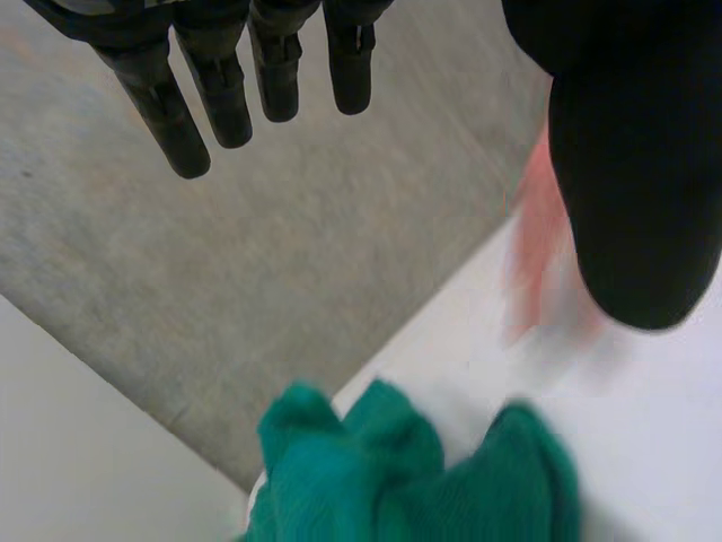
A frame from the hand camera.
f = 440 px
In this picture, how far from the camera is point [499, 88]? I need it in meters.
Somewhere near 0.624 m.
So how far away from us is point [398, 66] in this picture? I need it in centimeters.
Roughly 59.1 cm from the viewpoint.
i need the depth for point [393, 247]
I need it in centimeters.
Close to 62.0 cm.
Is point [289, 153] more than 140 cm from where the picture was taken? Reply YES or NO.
NO
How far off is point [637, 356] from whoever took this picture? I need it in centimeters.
It's about 29.4 cm away.
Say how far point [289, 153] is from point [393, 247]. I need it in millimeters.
About 189 mm.
